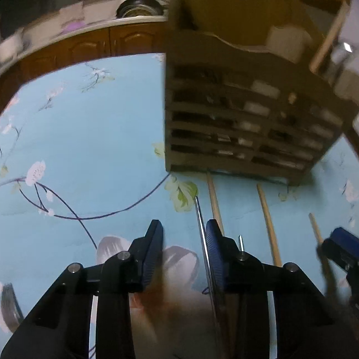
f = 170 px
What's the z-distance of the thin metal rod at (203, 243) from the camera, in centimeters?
Looks like 12.2 centimeters.
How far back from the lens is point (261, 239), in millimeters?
Roughly 125 millimeters.
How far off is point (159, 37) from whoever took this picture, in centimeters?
It's roughly 76.3 centimeters from the lens.
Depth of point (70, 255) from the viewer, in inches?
I'd say 4.1 inches.
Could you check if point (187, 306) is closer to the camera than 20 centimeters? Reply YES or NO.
YES
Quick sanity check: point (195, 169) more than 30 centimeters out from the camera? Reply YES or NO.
NO
